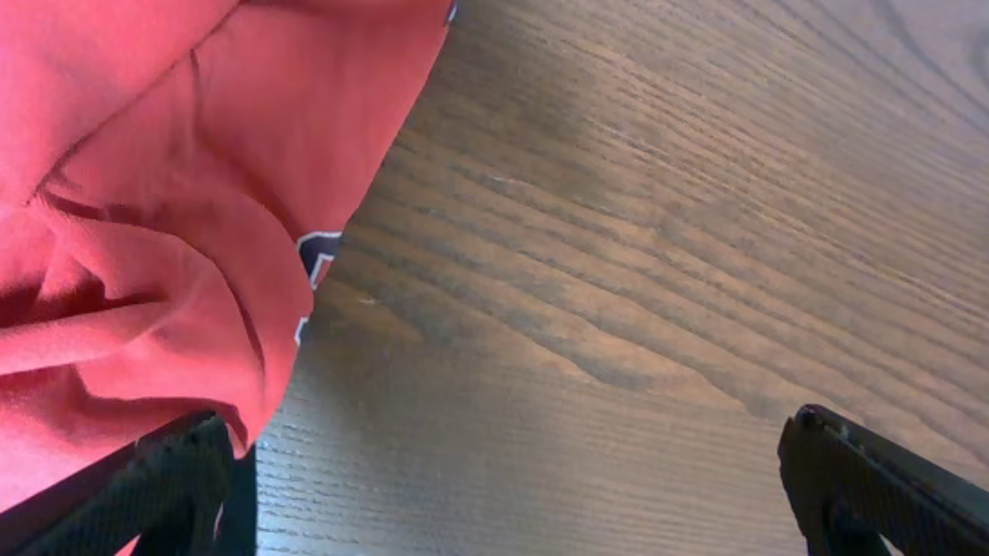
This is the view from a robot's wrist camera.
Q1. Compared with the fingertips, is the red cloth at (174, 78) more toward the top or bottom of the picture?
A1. top

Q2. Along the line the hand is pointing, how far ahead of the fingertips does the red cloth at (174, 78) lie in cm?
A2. 8.9 centimetres

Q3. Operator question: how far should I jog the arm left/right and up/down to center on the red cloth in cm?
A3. 9.0 centimetres left, then 3.9 centimetres up

